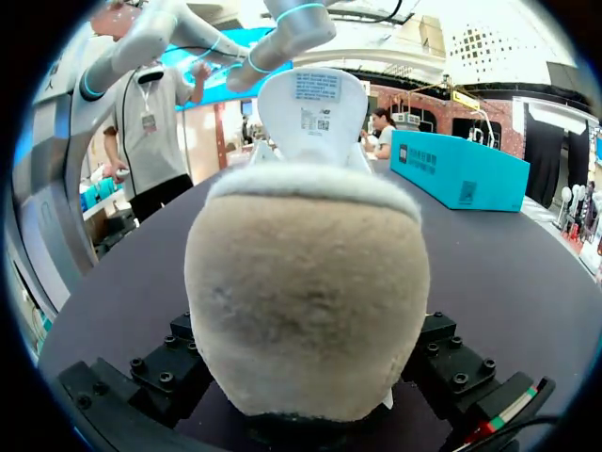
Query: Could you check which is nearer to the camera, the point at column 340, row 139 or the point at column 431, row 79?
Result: point at column 340, row 139
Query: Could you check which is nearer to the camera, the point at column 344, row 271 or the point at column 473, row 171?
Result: point at column 344, row 271
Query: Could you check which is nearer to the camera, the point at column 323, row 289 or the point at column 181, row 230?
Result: point at column 323, row 289
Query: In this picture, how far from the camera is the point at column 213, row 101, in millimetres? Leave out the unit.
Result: 1049
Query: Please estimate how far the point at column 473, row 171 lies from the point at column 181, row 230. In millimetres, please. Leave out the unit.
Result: 540
